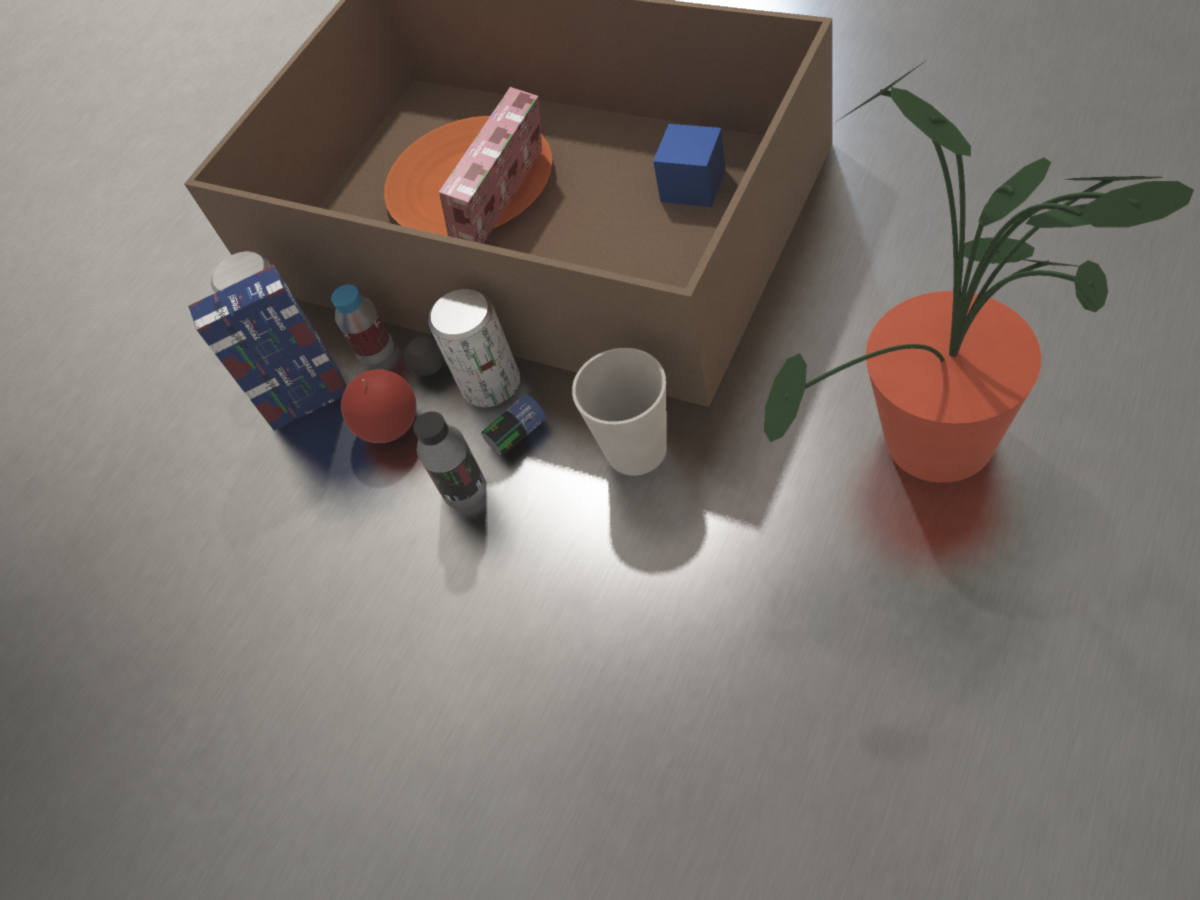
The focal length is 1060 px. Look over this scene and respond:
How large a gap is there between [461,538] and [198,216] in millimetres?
655

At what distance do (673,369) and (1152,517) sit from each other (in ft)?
1.482

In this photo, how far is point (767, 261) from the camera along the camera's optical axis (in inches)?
44.92

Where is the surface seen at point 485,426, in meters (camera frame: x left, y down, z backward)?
(0.121, -0.025, -1.123)

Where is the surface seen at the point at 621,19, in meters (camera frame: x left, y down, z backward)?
(-0.025, -0.498, -1.232)

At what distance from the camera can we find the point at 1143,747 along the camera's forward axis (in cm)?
83.3

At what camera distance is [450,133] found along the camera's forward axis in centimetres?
137.2

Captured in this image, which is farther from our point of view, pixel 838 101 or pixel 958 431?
pixel 838 101

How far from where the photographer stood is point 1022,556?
0.937m

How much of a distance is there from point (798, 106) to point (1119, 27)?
19.19 inches

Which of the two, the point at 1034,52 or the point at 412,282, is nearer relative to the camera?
the point at 412,282

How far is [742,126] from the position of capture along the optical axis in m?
1.288

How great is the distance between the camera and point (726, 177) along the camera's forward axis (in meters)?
1.258

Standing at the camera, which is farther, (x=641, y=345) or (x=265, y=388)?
(x=265, y=388)

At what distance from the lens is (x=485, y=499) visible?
1073 mm

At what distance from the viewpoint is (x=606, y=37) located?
126.4cm

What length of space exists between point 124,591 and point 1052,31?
1.247 meters
